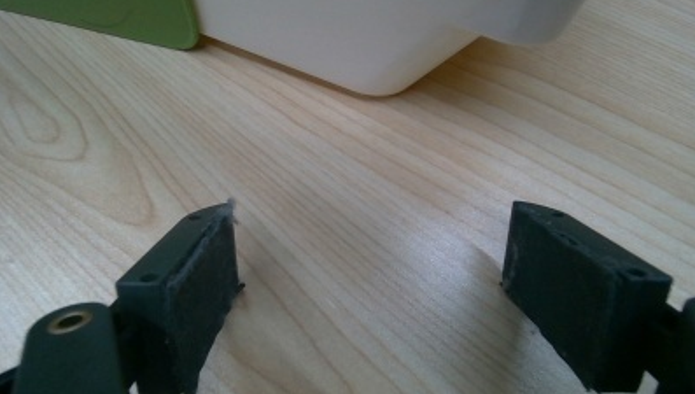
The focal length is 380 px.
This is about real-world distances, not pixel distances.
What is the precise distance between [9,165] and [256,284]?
9.3cm

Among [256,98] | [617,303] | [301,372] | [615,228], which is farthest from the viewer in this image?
[256,98]

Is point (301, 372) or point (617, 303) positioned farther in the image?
point (301, 372)

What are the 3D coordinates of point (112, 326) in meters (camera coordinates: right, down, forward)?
(-0.035, 0.019, 0.055)

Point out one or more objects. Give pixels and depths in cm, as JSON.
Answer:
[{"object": "green box", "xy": [98, 14], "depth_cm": 14.3}]

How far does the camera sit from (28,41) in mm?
148

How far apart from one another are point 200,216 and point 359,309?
0.047m

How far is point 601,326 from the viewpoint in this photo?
0.064 m

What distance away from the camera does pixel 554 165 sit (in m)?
0.125

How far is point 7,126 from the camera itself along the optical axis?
127 millimetres

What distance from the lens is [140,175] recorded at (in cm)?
11.9

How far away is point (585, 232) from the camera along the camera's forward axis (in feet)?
0.247

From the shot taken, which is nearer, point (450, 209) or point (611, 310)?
point (611, 310)

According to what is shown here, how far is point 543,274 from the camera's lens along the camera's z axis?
0.257 feet

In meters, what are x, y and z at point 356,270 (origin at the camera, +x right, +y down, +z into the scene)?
(0.002, 0.020, 0.106)

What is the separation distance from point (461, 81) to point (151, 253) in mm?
121

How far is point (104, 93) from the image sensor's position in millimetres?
135

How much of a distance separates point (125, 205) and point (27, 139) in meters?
0.048
